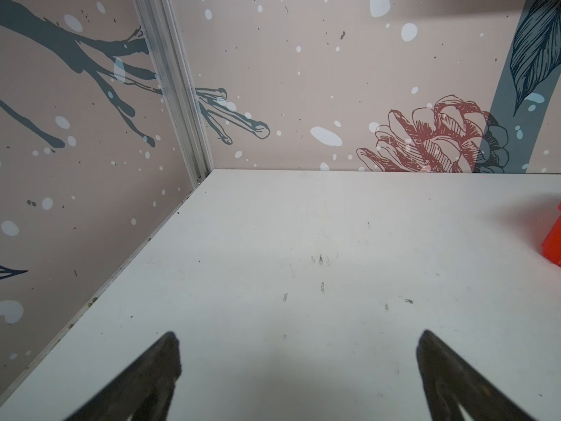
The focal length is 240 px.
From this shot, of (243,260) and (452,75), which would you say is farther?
(452,75)

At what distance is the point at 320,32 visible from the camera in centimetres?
38.1

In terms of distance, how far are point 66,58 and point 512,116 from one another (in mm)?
654

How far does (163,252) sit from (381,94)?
0.42 meters

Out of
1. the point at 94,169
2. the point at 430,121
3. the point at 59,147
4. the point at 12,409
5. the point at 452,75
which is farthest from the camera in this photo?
the point at 430,121

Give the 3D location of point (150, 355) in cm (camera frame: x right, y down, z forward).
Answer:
(-4.3, 4.5, 8.3)

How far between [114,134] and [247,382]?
1.157 feet

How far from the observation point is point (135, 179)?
398 mm

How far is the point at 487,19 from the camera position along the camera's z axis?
0.33m

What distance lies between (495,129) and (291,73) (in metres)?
0.37

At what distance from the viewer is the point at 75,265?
317mm

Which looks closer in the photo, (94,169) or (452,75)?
(94,169)

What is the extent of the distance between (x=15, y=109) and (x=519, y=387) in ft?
1.62

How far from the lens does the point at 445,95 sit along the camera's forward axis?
1.269 ft

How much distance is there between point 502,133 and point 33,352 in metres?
0.72

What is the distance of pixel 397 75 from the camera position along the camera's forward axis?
38.7cm

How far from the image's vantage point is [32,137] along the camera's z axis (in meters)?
0.27

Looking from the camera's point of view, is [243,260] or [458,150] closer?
[243,260]

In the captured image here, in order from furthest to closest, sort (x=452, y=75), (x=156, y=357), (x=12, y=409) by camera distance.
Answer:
(x=452, y=75) > (x=12, y=409) > (x=156, y=357)

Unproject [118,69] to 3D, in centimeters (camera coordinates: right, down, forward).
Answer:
(-23.3, -19.1, 35.7)

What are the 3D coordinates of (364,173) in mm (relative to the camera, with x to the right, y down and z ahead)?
(154, -63, 427)

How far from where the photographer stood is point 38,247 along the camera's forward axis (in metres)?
0.28

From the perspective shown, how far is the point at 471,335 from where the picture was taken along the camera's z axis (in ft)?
0.64
